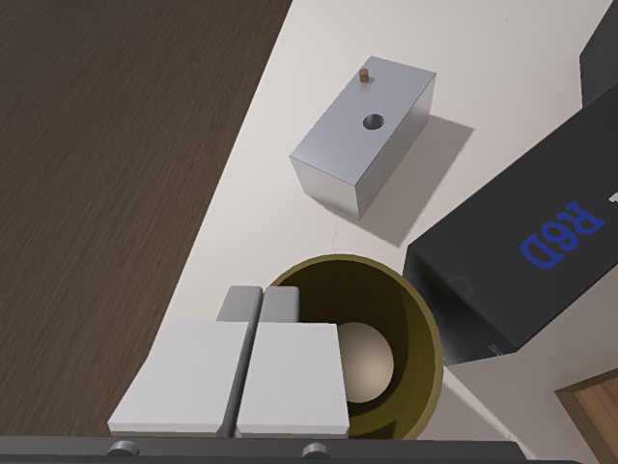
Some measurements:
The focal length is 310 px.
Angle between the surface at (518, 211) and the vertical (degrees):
90 degrees
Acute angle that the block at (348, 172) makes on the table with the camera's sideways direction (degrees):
54 degrees
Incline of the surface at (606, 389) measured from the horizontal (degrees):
0 degrees
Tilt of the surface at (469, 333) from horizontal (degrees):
90 degrees
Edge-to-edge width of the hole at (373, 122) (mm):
16 millimeters
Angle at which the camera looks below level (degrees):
62 degrees
